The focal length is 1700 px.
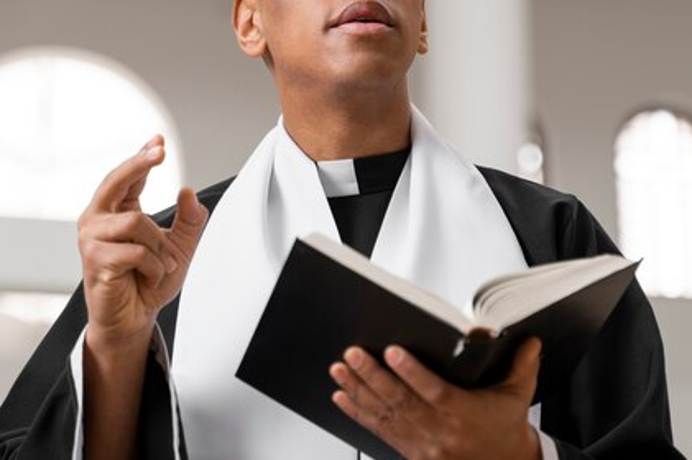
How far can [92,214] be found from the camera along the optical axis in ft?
8.41

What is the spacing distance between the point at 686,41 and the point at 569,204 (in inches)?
502

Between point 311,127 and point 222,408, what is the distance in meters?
0.60

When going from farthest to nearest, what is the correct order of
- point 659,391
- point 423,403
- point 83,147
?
point 83,147, point 659,391, point 423,403

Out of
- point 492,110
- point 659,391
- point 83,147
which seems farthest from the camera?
point 83,147

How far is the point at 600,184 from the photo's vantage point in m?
14.7

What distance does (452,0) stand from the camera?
9.27m

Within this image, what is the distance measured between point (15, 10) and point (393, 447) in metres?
12.2

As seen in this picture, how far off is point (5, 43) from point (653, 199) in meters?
5.67

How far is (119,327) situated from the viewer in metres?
2.67

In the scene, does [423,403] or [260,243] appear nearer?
[423,403]

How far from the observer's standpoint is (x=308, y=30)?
3.09 metres

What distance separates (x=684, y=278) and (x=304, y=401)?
41.2ft

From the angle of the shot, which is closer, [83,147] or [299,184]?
[299,184]

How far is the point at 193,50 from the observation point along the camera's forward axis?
571 inches

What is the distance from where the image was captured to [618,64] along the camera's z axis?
50.1ft

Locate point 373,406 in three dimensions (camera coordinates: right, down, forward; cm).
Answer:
(4, 24, 232)

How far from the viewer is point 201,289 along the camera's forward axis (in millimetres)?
3084

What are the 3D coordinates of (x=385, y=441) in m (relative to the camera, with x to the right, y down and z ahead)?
(0.06, 0.30, 2.40)

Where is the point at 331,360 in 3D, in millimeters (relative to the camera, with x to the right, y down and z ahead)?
(-21, 186, 2428)

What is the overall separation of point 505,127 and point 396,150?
5.85m

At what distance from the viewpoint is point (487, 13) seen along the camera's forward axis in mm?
9198
